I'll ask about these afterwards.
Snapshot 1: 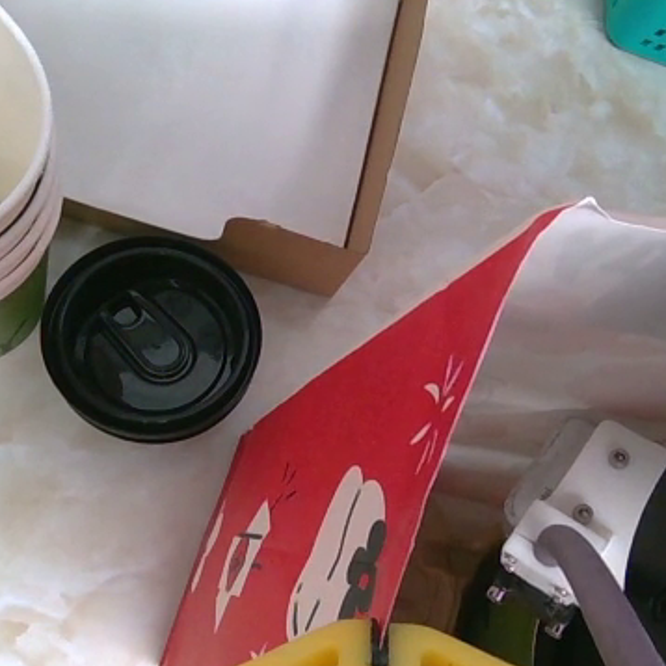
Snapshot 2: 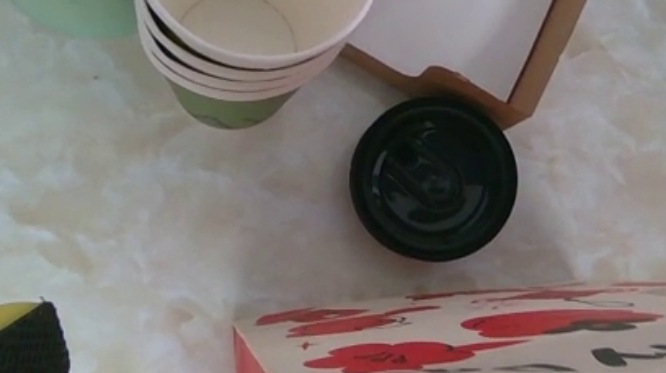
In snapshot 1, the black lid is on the left.
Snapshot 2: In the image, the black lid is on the right.
